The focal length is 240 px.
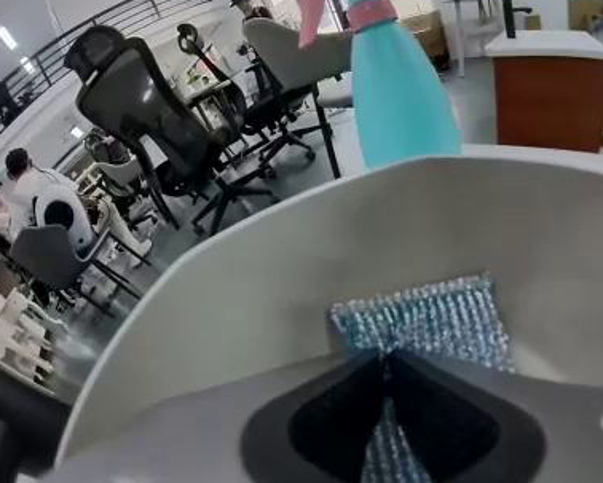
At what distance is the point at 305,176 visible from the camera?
1.505m

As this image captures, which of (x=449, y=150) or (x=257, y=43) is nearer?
(x=449, y=150)

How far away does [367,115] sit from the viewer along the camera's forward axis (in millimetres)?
149

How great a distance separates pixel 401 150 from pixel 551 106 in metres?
0.861

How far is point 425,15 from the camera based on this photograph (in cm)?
210.0

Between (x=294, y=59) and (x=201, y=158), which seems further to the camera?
(x=201, y=158)

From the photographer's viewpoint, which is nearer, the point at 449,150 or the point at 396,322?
the point at 396,322

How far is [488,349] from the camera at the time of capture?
0.299 ft

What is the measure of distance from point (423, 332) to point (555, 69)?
920mm

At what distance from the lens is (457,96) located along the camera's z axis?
157.0 centimetres

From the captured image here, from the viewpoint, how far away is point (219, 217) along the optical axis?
1.468m

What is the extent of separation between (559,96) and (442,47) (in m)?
3.043

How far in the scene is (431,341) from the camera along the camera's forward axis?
0.103 metres

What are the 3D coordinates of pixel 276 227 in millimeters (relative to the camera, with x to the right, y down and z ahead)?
(-11, -6, 106)

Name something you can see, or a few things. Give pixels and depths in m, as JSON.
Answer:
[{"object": "scrubber", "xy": [423, 318], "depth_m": 0.108}]

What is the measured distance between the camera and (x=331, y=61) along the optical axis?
639 millimetres

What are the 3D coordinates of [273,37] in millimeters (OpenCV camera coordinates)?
(-131, -628, 644)

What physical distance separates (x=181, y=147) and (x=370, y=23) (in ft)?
3.989
